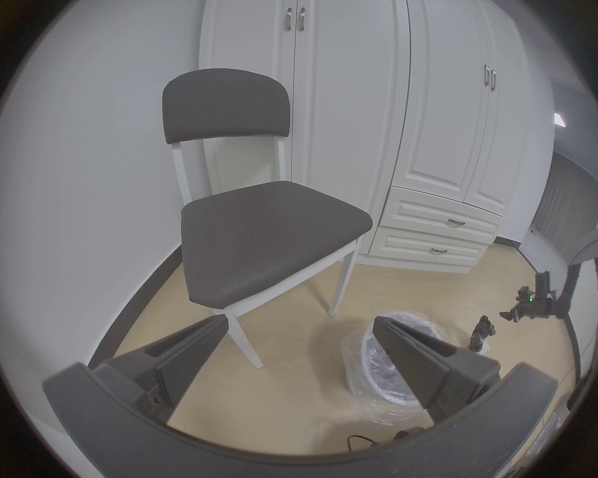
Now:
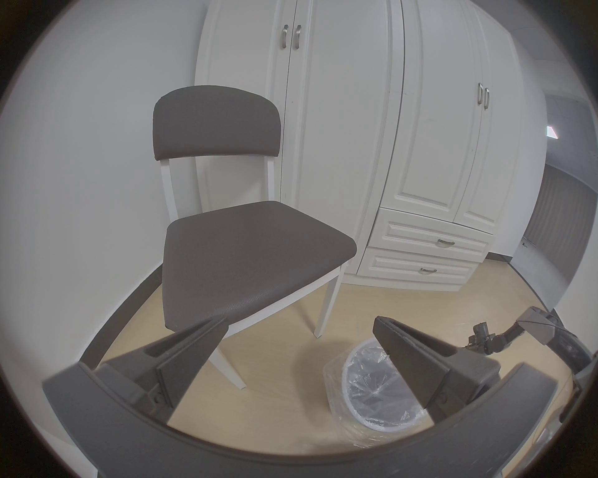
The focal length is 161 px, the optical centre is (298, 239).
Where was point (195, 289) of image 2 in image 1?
[218, 260]
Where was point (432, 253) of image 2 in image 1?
[443, 233]
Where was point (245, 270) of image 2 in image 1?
[267, 241]
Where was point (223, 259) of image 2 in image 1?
[244, 232]
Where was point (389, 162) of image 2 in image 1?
[399, 140]
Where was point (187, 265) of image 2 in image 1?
[208, 240]
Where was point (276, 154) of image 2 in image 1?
[286, 134]
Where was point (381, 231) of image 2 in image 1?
[392, 210]
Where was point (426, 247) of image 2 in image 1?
[437, 227]
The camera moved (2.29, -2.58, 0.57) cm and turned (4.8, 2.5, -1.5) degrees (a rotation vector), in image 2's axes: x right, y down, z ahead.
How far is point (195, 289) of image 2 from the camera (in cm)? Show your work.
Same point in image 1: (218, 260)
Lens distortion: too large to triangulate
Depth by eye ≈ 19.9 cm
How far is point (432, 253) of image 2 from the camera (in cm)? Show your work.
Same point in image 1: (443, 233)
Lens distortion: too large to triangulate
Depth by eye ≈ 65.0 cm
